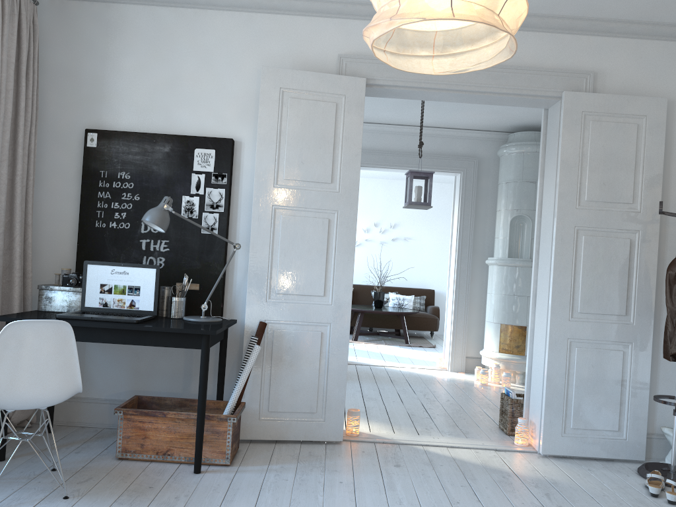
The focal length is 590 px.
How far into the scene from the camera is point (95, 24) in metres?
3.81

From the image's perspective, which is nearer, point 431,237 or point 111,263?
point 111,263

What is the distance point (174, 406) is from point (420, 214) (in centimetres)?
796

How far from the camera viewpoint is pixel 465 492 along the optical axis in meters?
3.05

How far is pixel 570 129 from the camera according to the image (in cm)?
374

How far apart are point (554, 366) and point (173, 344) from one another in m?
2.35

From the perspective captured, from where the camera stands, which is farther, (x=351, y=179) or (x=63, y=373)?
(x=351, y=179)

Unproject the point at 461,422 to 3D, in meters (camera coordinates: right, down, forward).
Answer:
(0.95, 1.21, 4.50)

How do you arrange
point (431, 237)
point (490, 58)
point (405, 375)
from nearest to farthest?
point (490, 58) → point (405, 375) → point (431, 237)

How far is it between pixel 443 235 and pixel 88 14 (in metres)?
7.97

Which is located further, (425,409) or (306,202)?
(425,409)

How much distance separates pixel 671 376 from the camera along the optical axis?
12.6 feet

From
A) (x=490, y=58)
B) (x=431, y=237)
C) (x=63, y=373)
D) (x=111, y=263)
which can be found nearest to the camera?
(x=490, y=58)

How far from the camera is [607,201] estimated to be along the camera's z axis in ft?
12.3

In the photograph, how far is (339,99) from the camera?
373 cm

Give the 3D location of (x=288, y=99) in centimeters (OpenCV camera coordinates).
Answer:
(-31, -103, 367)

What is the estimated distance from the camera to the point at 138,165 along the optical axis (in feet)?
12.3

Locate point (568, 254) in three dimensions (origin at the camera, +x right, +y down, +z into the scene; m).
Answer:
(1.47, -0.06, 3.74)

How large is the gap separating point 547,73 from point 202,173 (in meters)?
2.32

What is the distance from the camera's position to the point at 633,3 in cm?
351

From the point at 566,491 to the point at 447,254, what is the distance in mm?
7847

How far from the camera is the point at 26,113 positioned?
361cm

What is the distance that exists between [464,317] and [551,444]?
312 centimetres
